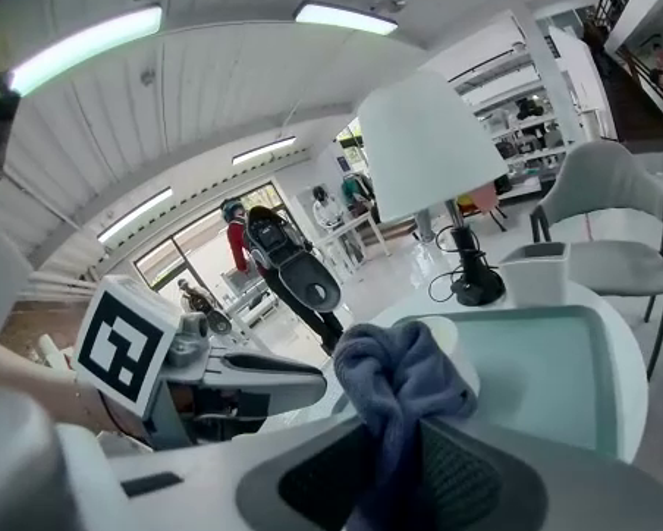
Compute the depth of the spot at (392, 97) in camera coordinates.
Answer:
0.248 m.
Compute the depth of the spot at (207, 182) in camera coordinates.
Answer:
4.123 m.
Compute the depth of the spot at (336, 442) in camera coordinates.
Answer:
0.066 m.
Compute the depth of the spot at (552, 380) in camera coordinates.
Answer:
0.135 m.
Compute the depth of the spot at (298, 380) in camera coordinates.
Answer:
0.161 m.
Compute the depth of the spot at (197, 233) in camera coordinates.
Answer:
4.474 m.
